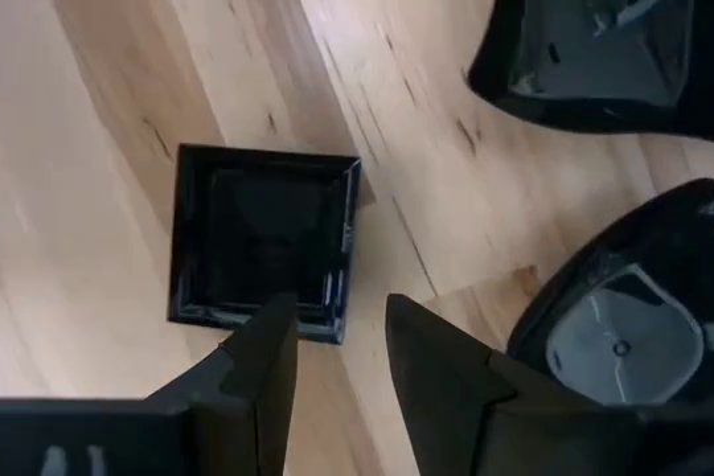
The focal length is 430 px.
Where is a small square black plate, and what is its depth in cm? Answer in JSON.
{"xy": [263, 238], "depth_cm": 15.1}
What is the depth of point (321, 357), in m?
0.163
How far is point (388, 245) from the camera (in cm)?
15.7
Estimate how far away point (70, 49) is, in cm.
16.5
